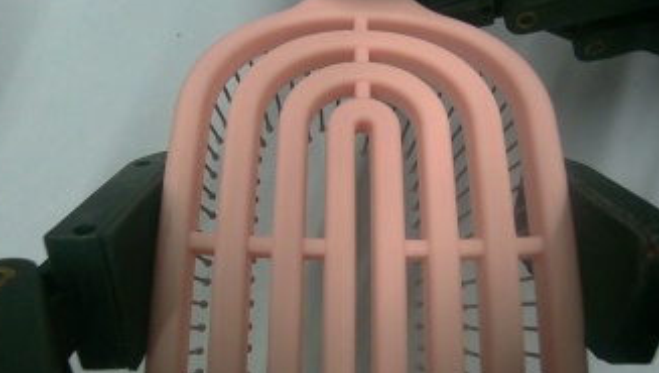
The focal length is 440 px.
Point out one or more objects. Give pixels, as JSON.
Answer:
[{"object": "hairbrush", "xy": [363, 257]}]

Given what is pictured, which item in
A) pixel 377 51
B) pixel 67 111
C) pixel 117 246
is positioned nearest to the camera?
pixel 117 246

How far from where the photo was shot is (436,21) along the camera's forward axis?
3.80 inches

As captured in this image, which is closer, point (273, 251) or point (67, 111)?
point (273, 251)

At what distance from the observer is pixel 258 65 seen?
0.302 ft

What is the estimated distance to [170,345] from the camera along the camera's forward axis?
3.03 inches

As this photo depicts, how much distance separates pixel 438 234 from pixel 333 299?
0.022m

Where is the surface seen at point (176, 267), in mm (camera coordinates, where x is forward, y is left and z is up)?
(82, 29, -15)

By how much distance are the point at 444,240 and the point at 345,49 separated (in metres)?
0.045

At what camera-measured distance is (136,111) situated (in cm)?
16.0

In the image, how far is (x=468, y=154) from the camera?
8.8 cm

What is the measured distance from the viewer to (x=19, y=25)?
0.167 metres

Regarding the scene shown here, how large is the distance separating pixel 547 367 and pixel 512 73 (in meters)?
0.058

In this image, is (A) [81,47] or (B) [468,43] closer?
(B) [468,43]

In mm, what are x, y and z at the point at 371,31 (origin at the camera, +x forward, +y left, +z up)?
(95, -9, 33)

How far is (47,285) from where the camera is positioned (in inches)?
2.73

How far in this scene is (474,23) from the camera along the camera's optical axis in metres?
0.121

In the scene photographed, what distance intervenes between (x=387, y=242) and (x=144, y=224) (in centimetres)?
4.5
